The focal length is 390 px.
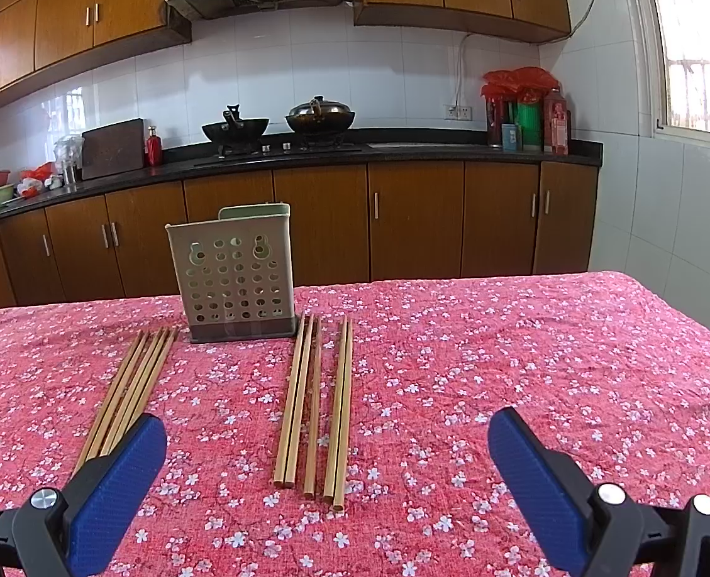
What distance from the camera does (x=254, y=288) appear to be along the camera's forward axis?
0.405 metres

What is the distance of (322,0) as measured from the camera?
158.3 cm

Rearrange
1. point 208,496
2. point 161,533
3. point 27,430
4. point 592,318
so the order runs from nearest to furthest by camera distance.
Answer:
point 161,533
point 208,496
point 27,430
point 592,318

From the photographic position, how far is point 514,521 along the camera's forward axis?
0.201m

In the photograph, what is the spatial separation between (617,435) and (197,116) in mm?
2141

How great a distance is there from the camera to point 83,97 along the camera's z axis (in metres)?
1.651

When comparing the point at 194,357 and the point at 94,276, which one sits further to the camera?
the point at 94,276

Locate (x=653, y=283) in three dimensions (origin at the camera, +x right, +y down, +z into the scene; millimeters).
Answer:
(1275, -36, 1296)

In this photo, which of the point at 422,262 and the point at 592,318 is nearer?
the point at 592,318

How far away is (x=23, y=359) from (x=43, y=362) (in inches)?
1.79

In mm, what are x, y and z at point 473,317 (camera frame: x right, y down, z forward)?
(147, 35, 468)

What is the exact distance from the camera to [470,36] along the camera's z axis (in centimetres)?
178.7

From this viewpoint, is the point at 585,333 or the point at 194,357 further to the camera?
the point at 585,333

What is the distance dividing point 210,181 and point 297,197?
353mm

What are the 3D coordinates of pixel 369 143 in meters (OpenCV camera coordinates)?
(0.084, -0.767, 1.961)

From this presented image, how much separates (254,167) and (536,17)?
1.588 m

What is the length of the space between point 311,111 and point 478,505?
162.3cm

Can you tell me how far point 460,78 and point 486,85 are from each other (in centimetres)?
15.5

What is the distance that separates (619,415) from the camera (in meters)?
0.274

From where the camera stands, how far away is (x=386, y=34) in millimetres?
1756

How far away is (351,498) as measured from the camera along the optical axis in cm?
22.9

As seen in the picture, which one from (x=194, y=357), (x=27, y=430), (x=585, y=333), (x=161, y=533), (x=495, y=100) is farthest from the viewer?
(x=495, y=100)

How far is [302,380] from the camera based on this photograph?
346 millimetres
